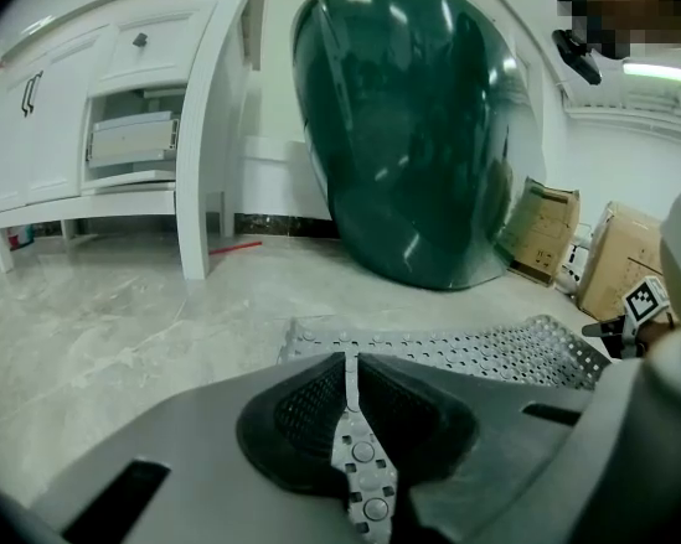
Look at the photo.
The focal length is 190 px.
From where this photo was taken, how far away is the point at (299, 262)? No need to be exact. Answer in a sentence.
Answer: Looking through the camera, the point at (299, 262) is about 568mm away.
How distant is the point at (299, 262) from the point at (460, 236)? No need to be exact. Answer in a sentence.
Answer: The real-world distance between the point at (460, 236) and the point at (299, 262) is approximately 457mm.
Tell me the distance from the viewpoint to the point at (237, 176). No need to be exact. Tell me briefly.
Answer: The camera is separated from the point at (237, 176) by 666mm.
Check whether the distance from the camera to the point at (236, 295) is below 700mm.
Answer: Yes.
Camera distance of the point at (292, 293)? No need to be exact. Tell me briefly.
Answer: The camera is separated from the point at (292, 293) by 401mm.
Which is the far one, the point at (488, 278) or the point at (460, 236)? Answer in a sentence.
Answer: For the point at (488, 278) versus the point at (460, 236), the deeper object is the point at (488, 278).
